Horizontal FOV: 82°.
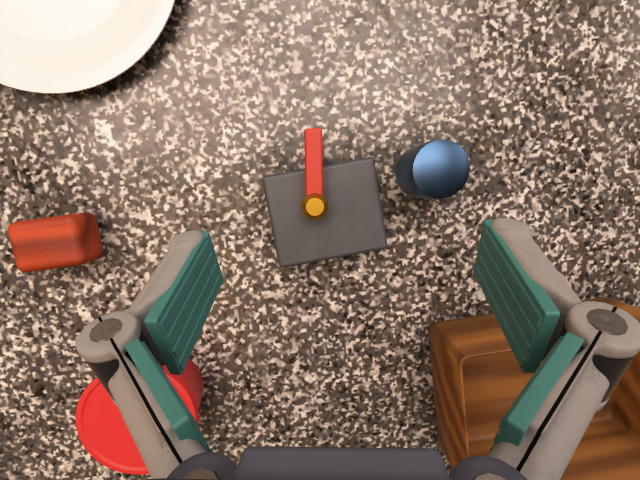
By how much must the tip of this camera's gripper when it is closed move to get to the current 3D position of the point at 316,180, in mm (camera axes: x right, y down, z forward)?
(-12, -64, 233)

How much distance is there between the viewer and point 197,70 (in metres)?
0.374

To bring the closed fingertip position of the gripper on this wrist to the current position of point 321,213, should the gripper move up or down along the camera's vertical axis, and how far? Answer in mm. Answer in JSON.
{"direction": "up", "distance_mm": 31}

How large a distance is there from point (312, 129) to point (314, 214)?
0.084 metres

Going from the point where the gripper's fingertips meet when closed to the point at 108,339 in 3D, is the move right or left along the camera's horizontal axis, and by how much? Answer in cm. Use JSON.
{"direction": "left", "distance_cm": 6.2}

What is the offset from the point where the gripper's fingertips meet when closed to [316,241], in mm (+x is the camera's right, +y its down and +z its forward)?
(-12, -3, 254)

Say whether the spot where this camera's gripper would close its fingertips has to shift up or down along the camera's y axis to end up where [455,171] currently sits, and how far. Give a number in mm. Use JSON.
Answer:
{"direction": "up", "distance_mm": 67}

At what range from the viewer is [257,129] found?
385 mm

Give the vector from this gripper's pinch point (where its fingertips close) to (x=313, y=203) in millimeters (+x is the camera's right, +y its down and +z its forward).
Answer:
(-15, -41, 230)

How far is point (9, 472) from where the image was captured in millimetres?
424

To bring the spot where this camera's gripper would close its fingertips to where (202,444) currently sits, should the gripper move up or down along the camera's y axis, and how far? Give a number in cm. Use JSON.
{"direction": "down", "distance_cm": 4.1}

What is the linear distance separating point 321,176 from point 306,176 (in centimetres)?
1.5

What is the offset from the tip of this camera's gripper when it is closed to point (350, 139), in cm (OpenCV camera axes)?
(2.4, -11.1, 25.5)

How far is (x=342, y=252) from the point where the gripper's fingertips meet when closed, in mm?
258

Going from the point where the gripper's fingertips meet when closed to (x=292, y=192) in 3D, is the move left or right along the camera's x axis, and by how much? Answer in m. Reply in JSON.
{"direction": "left", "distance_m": 0.037}

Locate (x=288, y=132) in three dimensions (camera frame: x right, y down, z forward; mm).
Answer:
(-33, -113, 387)

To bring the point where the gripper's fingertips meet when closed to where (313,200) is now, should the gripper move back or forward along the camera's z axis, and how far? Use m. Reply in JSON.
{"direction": "forward", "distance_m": 0.230}

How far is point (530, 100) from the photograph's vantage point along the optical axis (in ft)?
1.294

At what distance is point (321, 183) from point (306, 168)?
0.069 ft

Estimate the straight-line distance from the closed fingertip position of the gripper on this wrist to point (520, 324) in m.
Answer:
0.061
